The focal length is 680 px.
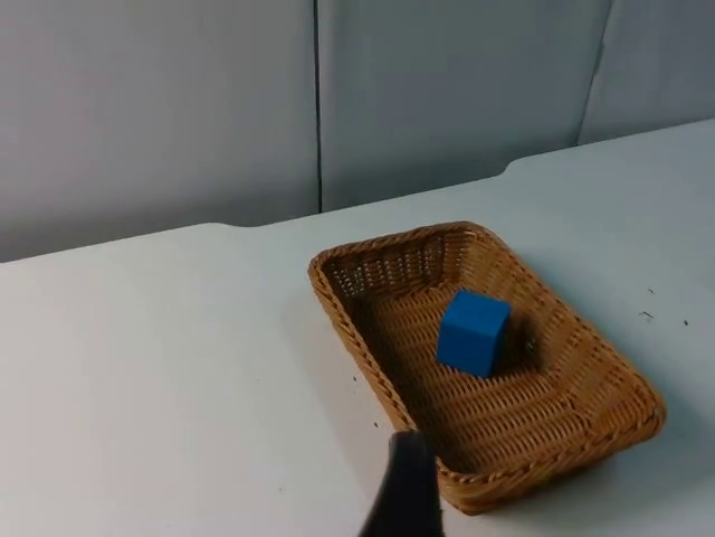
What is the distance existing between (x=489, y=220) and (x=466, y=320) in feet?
0.889

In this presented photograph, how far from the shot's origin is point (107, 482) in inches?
20.97

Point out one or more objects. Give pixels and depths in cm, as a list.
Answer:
- basket (581,420): 57.0 cm
- cube (473,332): 58.2 cm

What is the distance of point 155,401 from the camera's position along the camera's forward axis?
0.598 m

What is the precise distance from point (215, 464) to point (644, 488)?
33.6 centimetres

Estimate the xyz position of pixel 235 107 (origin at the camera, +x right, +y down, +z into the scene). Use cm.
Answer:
(-14.3, -19.5, 77.9)

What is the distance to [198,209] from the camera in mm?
844

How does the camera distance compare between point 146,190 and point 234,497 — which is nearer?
point 234,497

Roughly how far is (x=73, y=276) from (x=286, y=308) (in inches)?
9.19

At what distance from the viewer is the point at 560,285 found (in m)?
0.732

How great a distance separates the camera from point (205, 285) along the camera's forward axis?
0.722 meters

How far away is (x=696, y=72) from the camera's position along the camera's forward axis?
1019 mm

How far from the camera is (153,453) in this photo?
0.554 meters

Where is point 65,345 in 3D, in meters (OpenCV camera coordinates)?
(-0.279, 0.061, 0.650)

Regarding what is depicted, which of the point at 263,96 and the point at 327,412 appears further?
the point at 263,96

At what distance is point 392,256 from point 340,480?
238mm

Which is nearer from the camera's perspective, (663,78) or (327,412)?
(327,412)

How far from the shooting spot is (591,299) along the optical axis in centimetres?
71.6
